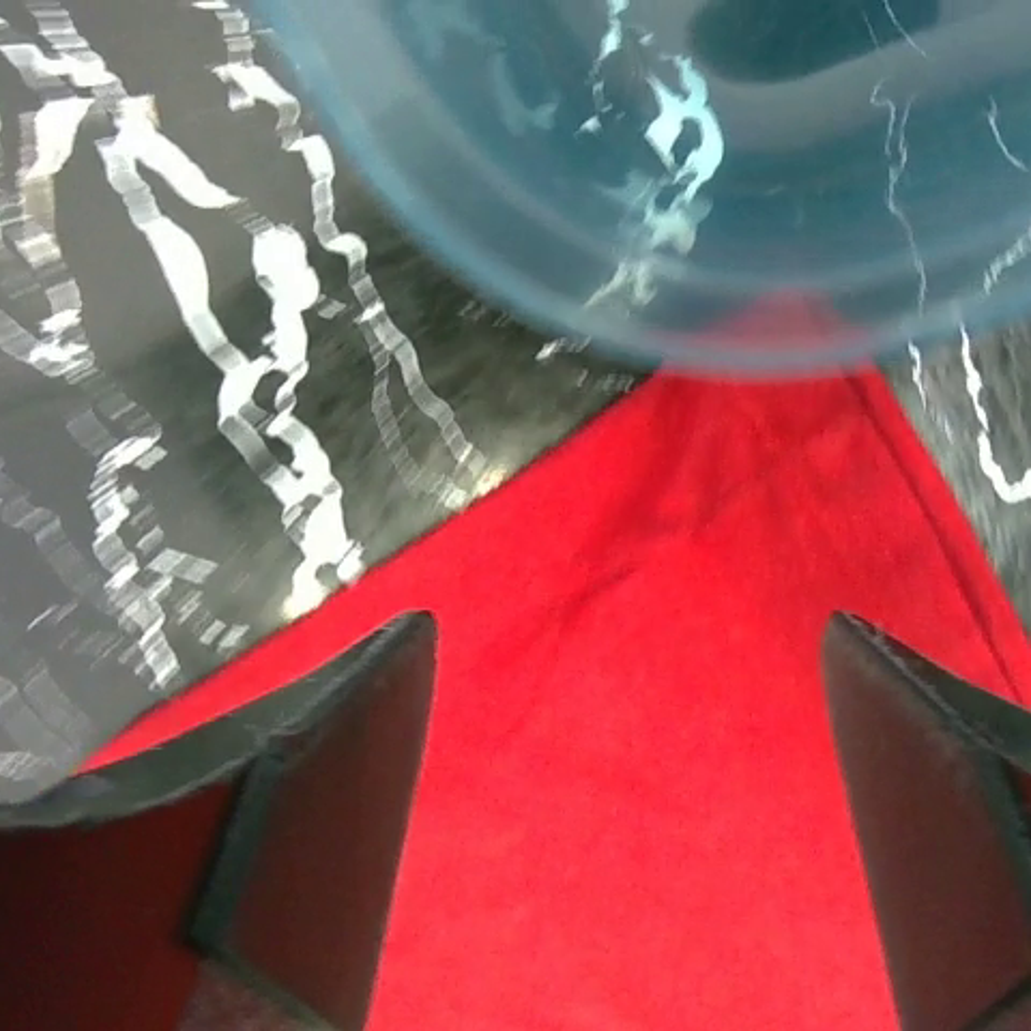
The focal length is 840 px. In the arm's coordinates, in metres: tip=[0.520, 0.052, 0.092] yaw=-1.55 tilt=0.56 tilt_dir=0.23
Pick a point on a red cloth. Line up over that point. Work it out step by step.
Red cloth: pixel (630, 858)
Spot straight below the gripper: (669, 504)
Offset right in the image: about -0.013 m
Offset up in the image: about -0.120 m
Image right, in the arm's axes = (cos(yaw), sin(yaw)) = (cos(-1.55), sin(-1.55)) = (0.021, -1.000)
Image up, in the arm's axes = (-sin(yaw), cos(yaw)) = (1.000, 0.021)
Move = offset right * image right + offset up * image up = -0.013 * (0.021, -1.000) + (-0.120) * (1.000, 0.021) = (-0.120, 0.010) m
New position = tip + move = (0.520, 0.052) + (-0.120, 0.010) = (0.400, 0.062) m
Distance to move = sqrt((-0.120)^2 + 0.010^2) = 0.120 m
Lined up to begin with (within 0.02 m)? 0.120 >= 0.02, so no
